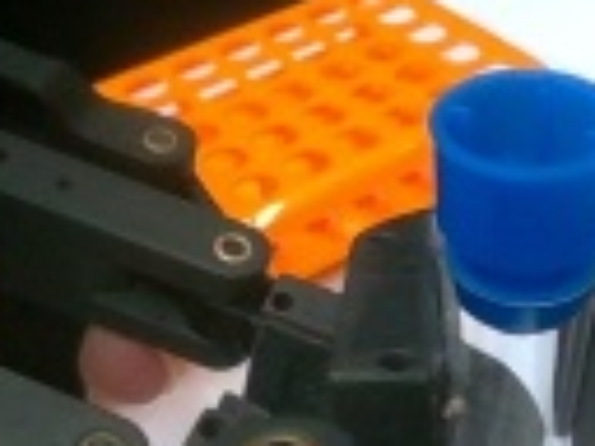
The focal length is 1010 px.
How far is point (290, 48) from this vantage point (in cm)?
43.7

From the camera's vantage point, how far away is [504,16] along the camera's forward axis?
1.744 ft

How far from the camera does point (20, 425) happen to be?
0.121 m

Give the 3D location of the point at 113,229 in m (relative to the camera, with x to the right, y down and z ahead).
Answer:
(-0.025, 0.001, 0.143)

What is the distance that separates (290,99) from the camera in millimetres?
406

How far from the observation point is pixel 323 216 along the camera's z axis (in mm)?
381

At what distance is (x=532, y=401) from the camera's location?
0.082 meters

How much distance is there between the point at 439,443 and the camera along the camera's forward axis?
7.4 centimetres

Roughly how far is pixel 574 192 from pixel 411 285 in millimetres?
21

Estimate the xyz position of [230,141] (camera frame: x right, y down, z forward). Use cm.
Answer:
(-2.4, -3.1, 38.9)

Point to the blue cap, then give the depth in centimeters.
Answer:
(527, 211), 6.7 centimeters

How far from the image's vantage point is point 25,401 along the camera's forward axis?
124 millimetres

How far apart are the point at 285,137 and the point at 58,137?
239mm
